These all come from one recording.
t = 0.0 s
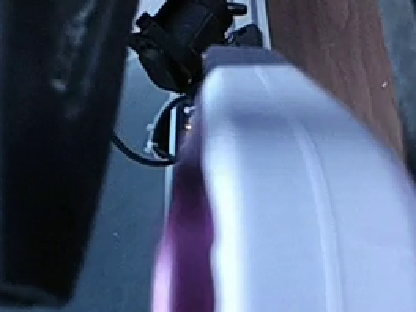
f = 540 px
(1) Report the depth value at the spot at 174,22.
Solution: The spot at 174,22 sits about 42.4 cm away.
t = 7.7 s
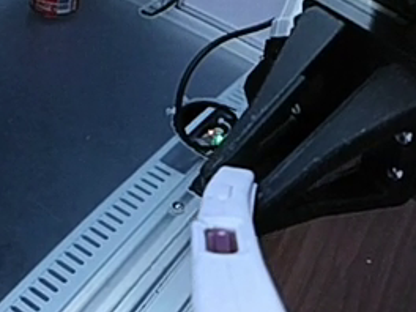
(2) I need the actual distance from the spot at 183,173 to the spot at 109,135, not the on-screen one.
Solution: About 8.3 cm.
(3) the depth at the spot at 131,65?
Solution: Depth: 62.1 cm.
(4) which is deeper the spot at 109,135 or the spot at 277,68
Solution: The spot at 109,135 is the farther one.
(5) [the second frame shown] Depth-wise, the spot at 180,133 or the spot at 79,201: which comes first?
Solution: The spot at 79,201 is closer.
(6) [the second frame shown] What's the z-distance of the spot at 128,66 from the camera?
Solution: Roughly 61.7 cm from the viewpoint.
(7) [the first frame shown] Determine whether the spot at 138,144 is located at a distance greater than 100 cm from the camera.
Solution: No
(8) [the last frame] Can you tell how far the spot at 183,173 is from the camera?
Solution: It's 51.1 cm away.
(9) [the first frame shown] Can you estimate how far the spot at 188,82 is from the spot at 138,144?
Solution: I'd say 15.6 cm.
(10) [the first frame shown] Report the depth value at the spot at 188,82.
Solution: Roughly 46.0 cm.
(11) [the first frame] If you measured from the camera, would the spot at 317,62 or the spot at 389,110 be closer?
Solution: Going with the spot at 389,110.
